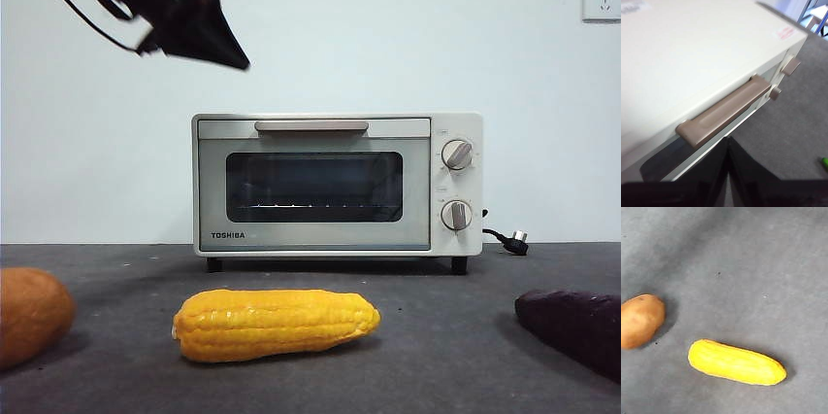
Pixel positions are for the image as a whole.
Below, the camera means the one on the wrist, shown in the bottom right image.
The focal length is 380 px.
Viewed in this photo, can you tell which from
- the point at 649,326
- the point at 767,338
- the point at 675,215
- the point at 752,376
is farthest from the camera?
the point at 675,215

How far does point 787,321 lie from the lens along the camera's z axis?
0.499 metres

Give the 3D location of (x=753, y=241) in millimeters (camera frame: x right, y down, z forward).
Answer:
(45, -104, 579)

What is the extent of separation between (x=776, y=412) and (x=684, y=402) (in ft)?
0.426

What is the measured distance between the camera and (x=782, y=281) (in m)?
0.529

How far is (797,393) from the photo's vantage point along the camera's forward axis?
451 mm

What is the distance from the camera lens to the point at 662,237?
65.8cm

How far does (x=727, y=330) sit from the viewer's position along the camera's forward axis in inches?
20.83

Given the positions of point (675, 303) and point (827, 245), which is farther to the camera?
point (675, 303)

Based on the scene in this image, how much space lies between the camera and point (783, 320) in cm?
50.2

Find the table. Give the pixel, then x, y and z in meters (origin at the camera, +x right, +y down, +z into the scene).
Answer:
(816, 288), at (0.124, -0.030, 0.502)

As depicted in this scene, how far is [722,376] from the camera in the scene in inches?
18.90

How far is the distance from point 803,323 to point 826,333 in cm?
3.3

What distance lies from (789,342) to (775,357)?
26mm

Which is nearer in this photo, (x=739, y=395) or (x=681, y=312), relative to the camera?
(x=739, y=395)

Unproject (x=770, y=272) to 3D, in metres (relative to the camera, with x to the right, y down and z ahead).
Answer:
(0.066, -0.054, 0.543)

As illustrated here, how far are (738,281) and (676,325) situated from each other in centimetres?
11.3

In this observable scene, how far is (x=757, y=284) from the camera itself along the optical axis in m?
0.543
